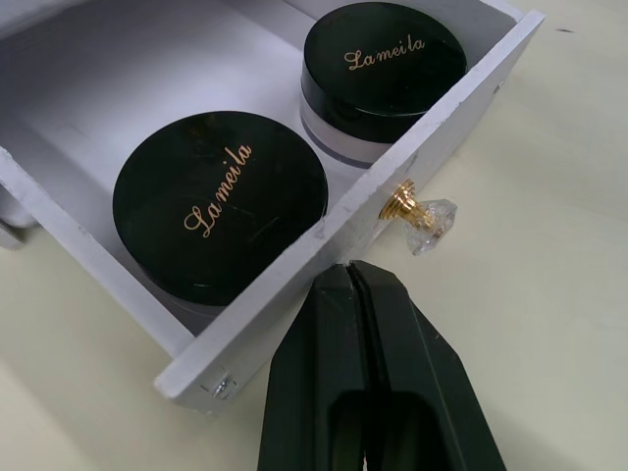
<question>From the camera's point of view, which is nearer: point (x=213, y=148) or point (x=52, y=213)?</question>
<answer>point (x=52, y=213)</answer>
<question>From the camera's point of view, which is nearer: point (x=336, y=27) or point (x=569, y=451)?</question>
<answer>point (x=569, y=451)</answer>
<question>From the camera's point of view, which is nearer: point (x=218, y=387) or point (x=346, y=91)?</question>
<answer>point (x=218, y=387)</answer>
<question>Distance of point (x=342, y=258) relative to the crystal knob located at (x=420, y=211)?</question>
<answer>1 inch</answer>
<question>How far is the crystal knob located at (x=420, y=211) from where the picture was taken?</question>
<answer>4 inches</answer>
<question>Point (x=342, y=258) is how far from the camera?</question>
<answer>4 inches</answer>
